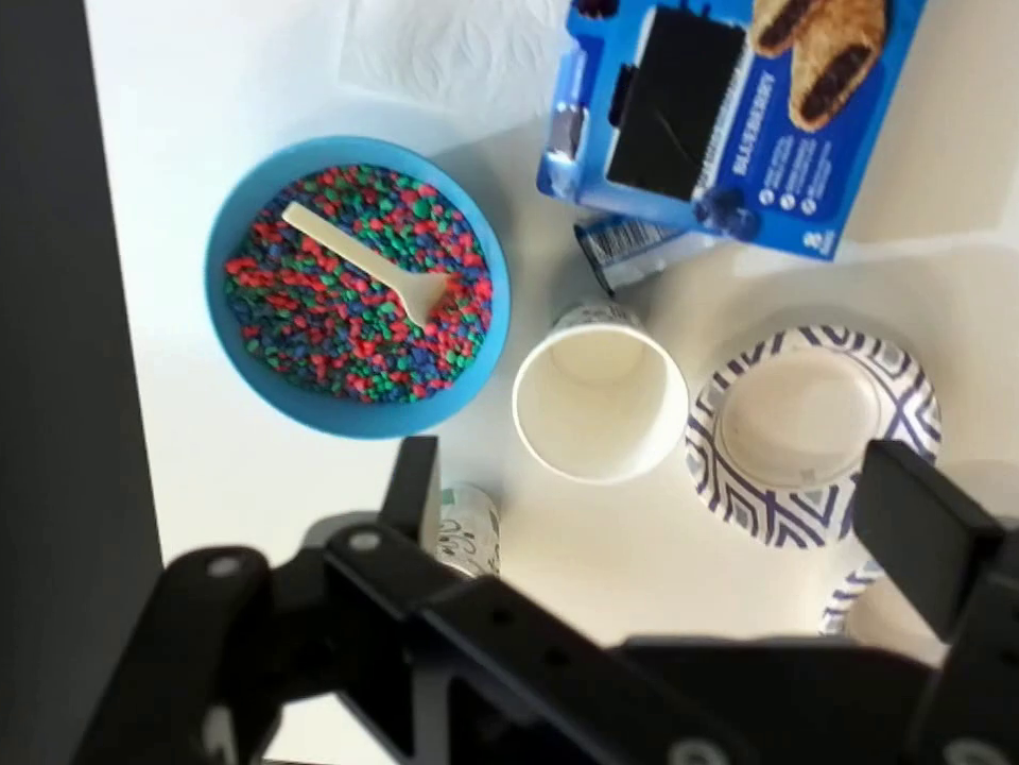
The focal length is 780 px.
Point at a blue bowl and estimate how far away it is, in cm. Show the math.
Pixel: (355, 420)
Edge pixels: (205, 288), (510, 288)
Size in pixels = 510 - 205 = 305 px
Actual size ≈ 17.5 cm
Distance from the camera = focal length * actual size / size in pixels = 780 * 17.5 / 305 = 44.8 cm
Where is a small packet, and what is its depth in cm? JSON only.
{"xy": [637, 249], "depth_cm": 46.9}
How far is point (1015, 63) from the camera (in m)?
0.422
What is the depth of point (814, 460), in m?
0.512
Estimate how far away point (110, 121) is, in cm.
48.1
